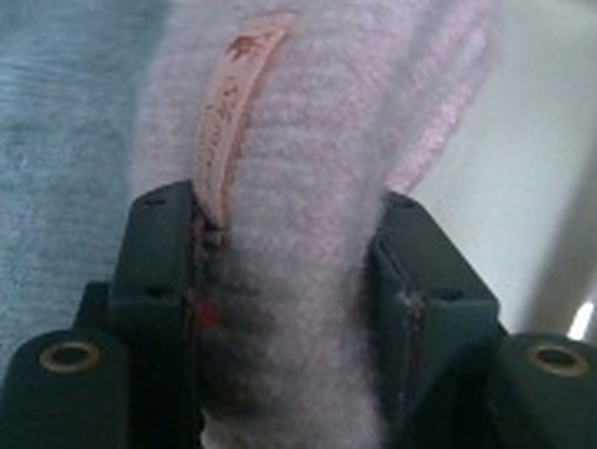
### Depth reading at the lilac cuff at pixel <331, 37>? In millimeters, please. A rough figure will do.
roughly 106 mm

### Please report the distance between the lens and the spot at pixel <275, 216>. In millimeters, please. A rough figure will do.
roughly 96 mm

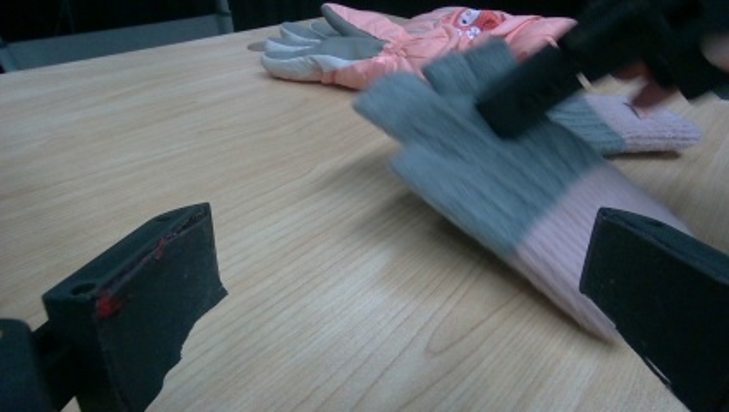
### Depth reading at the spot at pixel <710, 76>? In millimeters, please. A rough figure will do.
roughly 131 mm

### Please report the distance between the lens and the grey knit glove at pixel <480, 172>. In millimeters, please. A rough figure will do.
roughly 166 mm

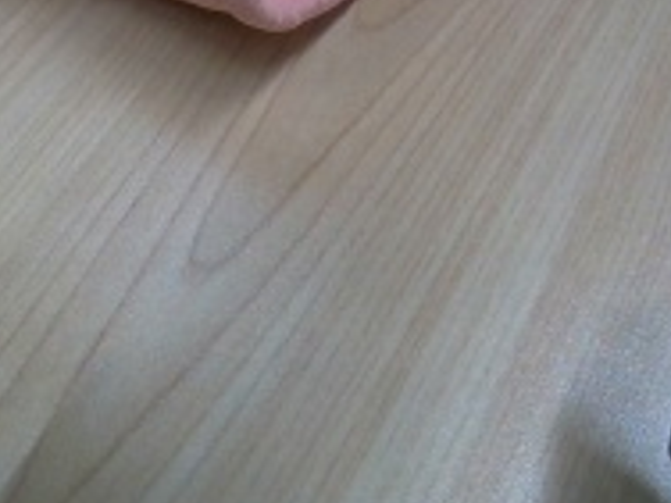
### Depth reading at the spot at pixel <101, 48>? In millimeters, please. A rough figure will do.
roughly 143 mm

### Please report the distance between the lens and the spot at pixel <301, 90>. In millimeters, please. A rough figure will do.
roughly 139 mm

